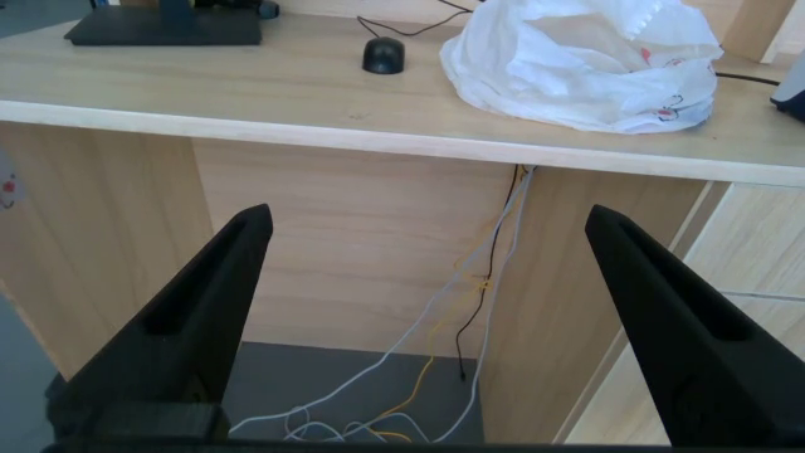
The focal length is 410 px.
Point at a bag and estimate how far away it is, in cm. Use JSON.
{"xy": [551, 79], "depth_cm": 32.9}
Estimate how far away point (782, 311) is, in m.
0.50
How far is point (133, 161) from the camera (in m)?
0.72
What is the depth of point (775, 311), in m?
0.50
